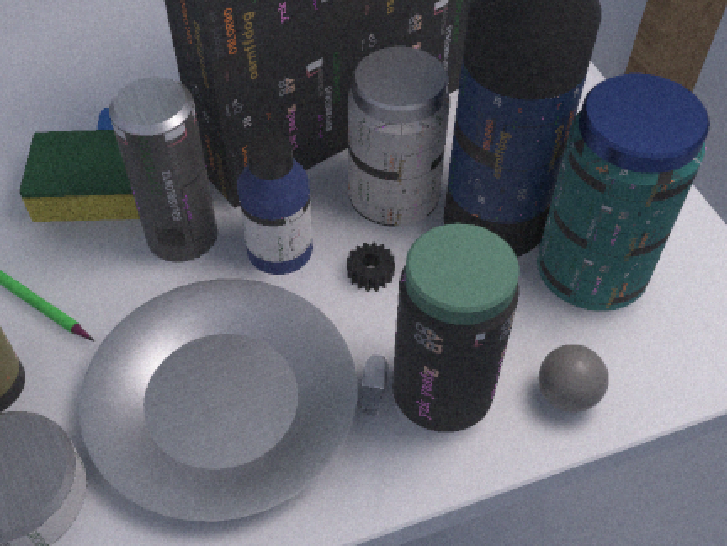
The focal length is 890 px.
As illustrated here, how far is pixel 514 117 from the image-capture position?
54.7 centimetres

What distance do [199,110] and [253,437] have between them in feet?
0.781

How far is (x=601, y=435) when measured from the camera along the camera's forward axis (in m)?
0.567

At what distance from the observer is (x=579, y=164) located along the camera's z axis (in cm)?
53.9

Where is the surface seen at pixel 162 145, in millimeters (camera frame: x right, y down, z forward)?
(-125, -79, 555)

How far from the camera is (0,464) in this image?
0.512m

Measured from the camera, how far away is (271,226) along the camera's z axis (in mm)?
602

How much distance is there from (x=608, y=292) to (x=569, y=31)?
182mm

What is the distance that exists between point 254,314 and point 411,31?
0.246m

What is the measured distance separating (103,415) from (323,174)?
0.855ft

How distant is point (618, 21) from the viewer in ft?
7.066

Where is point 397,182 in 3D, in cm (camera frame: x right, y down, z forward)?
(2.4, -6.3, 62.8)

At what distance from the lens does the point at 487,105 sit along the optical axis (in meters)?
0.550

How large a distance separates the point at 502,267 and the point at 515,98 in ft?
0.381

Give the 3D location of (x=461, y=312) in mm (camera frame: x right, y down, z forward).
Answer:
(51, 20, 463)

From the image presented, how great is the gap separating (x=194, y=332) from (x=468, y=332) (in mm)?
215

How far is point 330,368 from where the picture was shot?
1.907ft

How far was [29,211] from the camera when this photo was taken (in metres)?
0.661

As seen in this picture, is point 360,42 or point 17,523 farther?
point 360,42
